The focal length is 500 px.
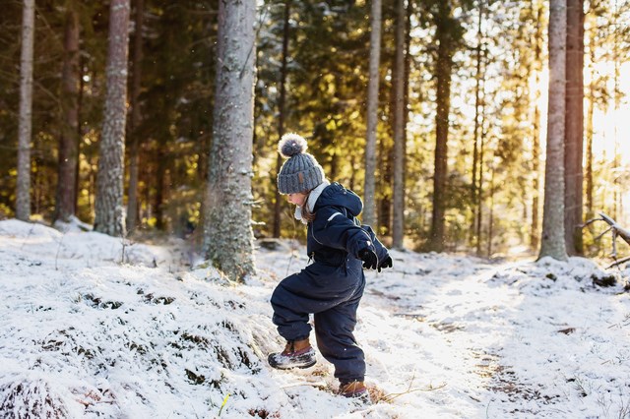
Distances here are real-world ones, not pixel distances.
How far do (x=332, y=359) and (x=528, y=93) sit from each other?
70.5 ft

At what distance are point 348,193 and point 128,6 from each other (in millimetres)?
10575

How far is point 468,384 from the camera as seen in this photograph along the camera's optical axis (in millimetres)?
4383

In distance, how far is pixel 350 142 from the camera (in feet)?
66.2

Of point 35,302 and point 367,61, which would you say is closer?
point 35,302

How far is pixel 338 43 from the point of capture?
62.7ft

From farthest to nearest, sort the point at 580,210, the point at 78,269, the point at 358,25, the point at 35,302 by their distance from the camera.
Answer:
the point at 358,25, the point at 580,210, the point at 78,269, the point at 35,302

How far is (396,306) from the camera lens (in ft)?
27.4

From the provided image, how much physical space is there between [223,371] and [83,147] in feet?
55.2

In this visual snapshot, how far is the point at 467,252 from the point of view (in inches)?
850

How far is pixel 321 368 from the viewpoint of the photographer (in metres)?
4.17

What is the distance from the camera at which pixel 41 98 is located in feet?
56.7

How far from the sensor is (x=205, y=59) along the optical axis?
656 inches

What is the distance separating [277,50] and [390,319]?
610 inches

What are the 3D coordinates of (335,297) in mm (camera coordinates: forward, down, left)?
(3744, 655, -150)

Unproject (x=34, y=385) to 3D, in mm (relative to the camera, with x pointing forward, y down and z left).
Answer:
(2498, 871, 1388)

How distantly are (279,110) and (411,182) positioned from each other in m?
6.33

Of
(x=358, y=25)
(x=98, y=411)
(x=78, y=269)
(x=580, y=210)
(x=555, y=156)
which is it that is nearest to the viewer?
(x=98, y=411)

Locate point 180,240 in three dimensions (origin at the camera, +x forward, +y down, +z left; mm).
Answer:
(14383, 885, 3835)

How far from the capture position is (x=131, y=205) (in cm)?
1744

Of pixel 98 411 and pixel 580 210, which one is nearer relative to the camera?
pixel 98 411

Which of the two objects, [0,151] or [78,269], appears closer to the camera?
[78,269]

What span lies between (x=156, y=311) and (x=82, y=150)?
52.6ft
